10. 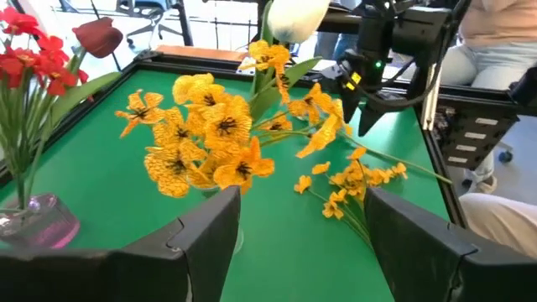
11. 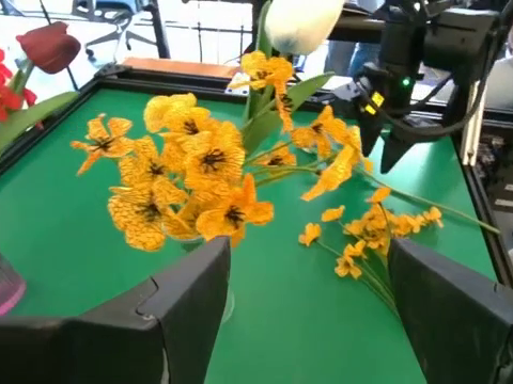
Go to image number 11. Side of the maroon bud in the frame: left.
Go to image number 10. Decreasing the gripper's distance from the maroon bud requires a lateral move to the left.
